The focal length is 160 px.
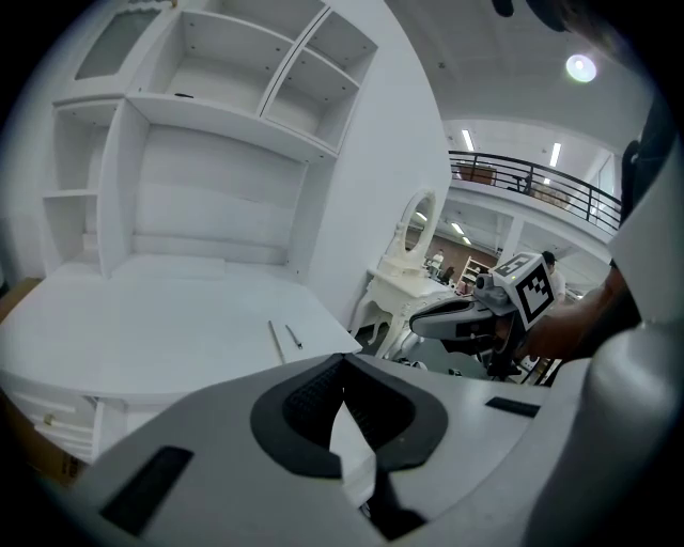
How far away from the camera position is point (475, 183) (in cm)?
274.3

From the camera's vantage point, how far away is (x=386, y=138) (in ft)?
2.750

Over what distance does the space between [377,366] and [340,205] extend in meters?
0.914

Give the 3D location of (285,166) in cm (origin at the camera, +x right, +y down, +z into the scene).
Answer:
(-24.1, -48.4, 62.0)

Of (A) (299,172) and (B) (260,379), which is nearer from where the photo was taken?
(B) (260,379)

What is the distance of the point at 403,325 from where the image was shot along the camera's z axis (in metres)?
1.112

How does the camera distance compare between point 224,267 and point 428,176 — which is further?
point 428,176

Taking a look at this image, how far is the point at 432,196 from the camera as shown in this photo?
1353mm

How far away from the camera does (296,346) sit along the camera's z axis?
34.4 cm

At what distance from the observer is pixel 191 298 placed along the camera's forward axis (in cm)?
34.1

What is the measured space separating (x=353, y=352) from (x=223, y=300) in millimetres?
379

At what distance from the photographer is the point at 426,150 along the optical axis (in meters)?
1.113

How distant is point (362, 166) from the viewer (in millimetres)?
844

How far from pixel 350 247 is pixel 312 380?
1.028 m

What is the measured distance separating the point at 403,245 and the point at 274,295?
122.8cm

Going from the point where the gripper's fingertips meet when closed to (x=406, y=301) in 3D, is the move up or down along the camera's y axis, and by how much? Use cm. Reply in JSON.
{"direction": "down", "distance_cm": 13.3}

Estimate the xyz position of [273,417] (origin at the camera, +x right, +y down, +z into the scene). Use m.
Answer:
(-0.023, 0.050, 0.043)

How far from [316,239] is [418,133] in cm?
128.2

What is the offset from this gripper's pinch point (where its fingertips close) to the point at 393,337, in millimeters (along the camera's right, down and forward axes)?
(388, 408, 1007)

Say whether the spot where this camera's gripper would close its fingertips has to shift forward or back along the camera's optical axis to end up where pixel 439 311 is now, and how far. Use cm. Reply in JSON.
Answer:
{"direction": "forward", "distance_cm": 9.8}

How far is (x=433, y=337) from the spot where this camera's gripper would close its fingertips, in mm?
141

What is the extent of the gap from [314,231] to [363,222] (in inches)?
21.26

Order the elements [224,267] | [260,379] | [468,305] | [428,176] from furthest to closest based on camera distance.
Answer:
[428,176]
[224,267]
[468,305]
[260,379]

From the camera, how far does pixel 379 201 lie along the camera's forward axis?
3.444 ft

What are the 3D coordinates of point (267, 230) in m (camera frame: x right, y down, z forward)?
(-0.336, -0.207, 0.702)

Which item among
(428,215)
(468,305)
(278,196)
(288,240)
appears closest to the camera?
(468,305)

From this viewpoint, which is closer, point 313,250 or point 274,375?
point 274,375
